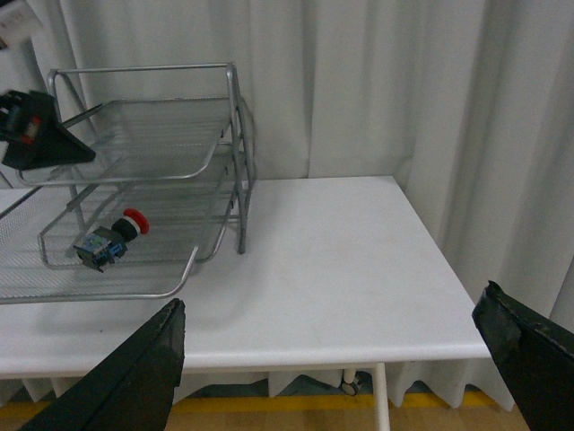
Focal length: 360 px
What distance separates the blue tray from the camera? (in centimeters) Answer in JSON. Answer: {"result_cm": null}
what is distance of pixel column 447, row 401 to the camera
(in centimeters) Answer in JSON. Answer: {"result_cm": 103.8}
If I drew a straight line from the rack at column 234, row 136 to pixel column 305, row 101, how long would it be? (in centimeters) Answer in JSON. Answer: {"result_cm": 21.3}
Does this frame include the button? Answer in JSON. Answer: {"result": true}
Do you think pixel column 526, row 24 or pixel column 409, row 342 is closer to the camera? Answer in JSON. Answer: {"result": "pixel column 409, row 342"}
